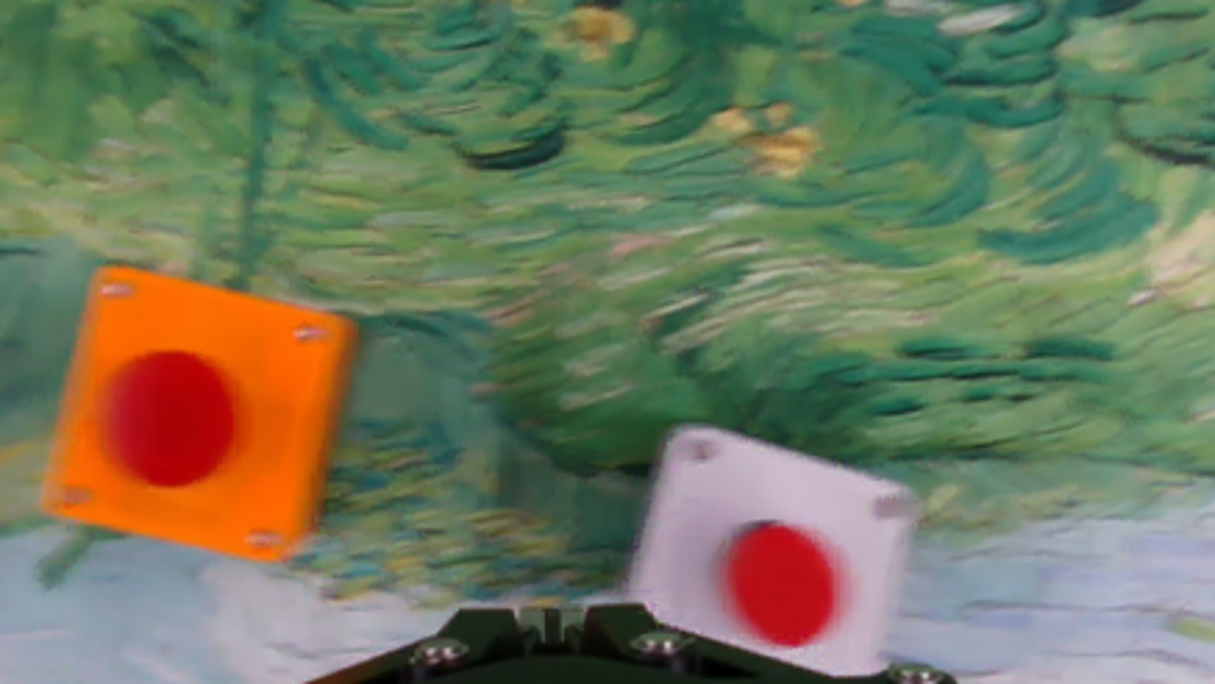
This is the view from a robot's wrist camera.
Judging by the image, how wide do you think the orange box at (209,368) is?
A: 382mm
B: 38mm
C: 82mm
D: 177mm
C
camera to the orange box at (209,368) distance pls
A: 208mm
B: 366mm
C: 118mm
B
